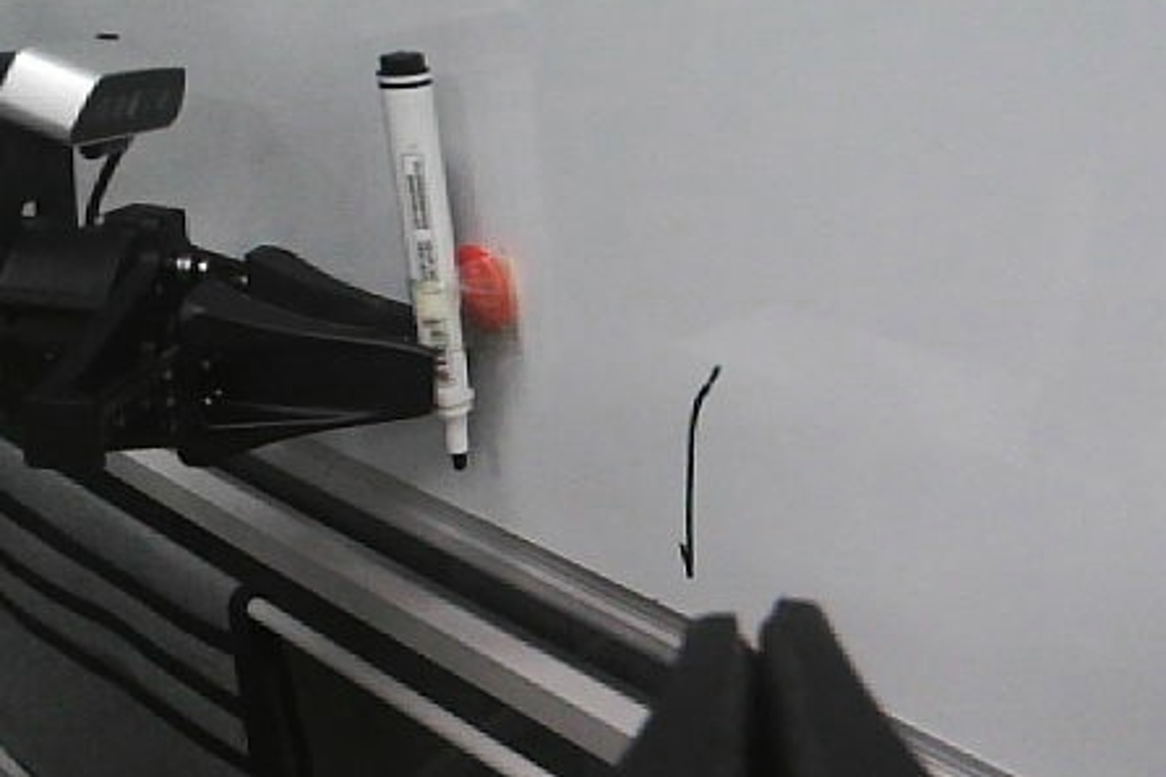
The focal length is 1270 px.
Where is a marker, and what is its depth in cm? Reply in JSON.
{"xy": [405, 82], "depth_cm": 37.4}
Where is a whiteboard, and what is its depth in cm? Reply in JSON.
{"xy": [1083, 134], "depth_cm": 27.1}
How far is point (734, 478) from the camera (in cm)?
37.1
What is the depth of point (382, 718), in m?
0.570
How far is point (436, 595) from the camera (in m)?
0.497
